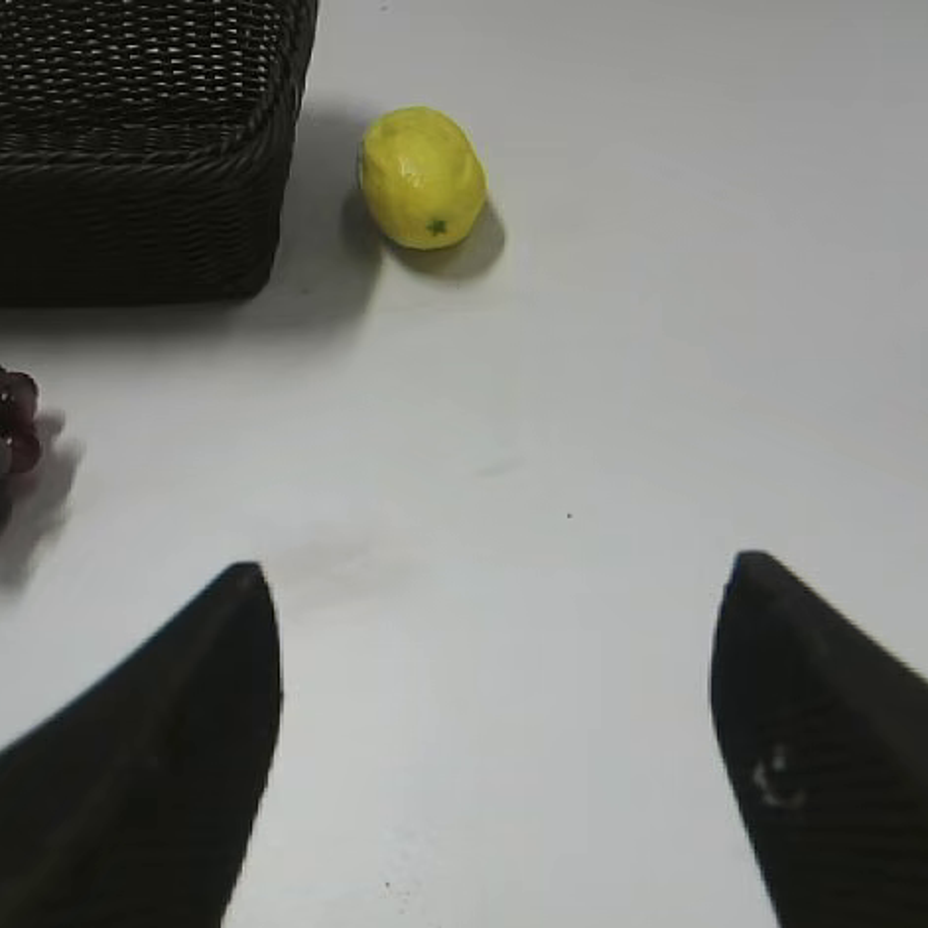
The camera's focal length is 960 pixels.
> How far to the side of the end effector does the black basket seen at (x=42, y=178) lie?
left by 0.192 metres
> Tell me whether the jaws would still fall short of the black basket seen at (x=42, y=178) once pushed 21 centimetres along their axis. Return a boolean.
true
